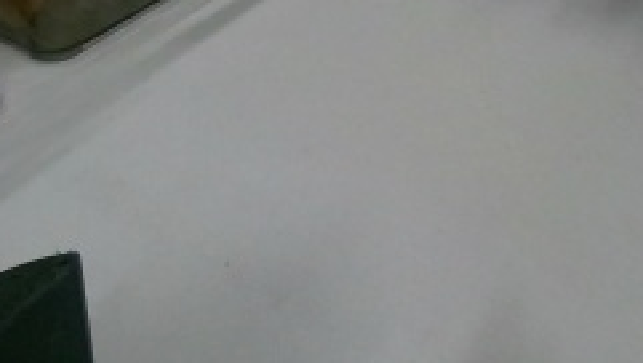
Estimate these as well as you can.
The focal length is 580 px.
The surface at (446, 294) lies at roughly 6.1 inches from the camera.
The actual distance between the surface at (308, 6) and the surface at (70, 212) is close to 5.5 inches.
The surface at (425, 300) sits 6.0 inches from the camera.
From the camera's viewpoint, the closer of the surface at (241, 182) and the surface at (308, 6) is the surface at (241, 182).
